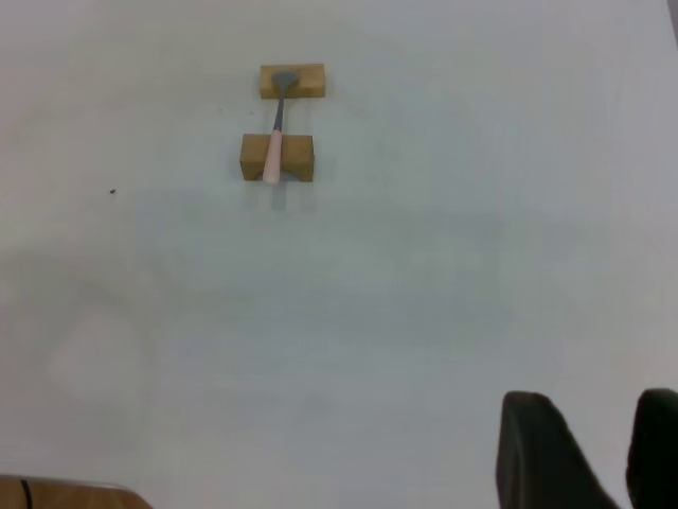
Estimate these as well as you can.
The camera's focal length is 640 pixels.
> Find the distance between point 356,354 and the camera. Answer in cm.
approx. 49.0 centimeters
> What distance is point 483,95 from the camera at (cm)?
approx. 61.6 centimeters
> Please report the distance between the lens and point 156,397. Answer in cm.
approx. 47.2 centimeters
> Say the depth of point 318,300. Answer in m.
approx. 0.511 meters
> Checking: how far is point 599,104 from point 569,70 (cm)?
approx. 4.8 centimeters
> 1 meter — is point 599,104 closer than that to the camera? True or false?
true
